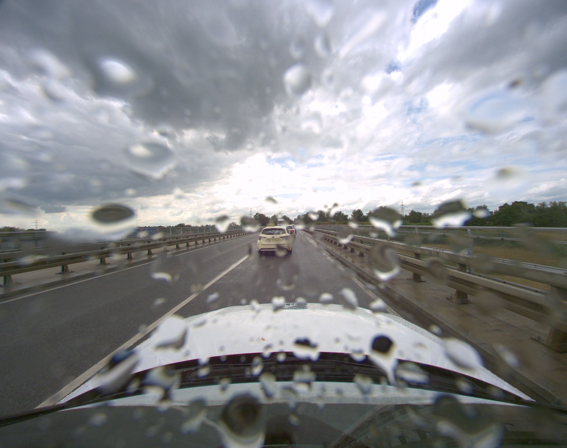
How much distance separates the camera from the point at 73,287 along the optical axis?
542cm

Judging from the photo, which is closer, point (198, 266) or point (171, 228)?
point (198, 266)

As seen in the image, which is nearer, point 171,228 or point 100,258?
point 100,258

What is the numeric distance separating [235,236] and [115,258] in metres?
17.1

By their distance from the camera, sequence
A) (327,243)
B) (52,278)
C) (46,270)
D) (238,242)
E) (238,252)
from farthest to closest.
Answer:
(238,242), (327,243), (238,252), (46,270), (52,278)

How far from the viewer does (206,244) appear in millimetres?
16624

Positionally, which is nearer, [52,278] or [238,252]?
[52,278]

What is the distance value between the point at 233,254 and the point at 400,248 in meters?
7.83

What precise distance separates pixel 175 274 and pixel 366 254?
7391 millimetres

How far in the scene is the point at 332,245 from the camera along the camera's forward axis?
13.8 metres

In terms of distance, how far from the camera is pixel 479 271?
1404 inches

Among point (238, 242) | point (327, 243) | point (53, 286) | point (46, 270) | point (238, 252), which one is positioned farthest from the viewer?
point (238, 242)

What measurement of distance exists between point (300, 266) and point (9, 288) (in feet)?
25.5

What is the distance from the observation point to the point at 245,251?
12.1 m

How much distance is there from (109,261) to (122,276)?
136 inches

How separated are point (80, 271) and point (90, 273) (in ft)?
2.27

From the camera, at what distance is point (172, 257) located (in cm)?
999

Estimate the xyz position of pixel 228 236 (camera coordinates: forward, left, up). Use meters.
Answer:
(24.14, 6.77, -1.53)

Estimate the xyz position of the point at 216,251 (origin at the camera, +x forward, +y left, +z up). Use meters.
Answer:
(12.15, 4.05, -1.65)

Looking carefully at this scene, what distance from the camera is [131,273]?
22.5 feet

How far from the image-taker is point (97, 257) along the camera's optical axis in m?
7.53

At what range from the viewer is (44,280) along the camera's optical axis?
19.0ft

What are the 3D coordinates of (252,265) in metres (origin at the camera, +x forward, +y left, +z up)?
(7.89, 1.32, -1.55)
